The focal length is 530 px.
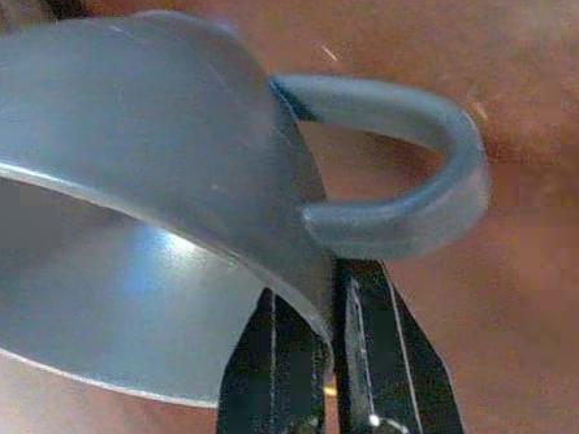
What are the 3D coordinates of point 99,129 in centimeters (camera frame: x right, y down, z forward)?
(-2.4, -1.1, 6.6)

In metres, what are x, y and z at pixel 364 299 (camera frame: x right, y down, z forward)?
(0.011, 0.012, 0.079)

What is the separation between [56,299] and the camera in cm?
13.9

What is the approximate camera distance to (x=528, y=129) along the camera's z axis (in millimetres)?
155

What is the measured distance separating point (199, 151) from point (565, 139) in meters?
0.12

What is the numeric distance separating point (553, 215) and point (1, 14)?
0.691ft

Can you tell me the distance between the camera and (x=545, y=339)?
0.18m

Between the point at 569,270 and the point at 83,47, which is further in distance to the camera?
the point at 569,270

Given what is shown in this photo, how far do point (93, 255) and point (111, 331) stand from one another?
0.02 metres

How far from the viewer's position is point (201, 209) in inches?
2.58

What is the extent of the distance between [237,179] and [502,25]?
0.11 metres

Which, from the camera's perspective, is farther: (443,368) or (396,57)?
(396,57)

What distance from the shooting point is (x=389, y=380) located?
71 millimetres

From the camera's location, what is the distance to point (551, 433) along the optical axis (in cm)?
19.9

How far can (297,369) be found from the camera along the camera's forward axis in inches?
2.88

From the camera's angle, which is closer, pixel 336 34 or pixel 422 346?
pixel 422 346

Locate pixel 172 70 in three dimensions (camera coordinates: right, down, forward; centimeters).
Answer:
(-1.8, -2.2, 7.9)

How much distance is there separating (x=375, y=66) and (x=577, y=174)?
6.9cm

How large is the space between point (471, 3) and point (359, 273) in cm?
10.5

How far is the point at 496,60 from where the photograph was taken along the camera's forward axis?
15.2 centimetres

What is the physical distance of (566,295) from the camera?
0.566 ft
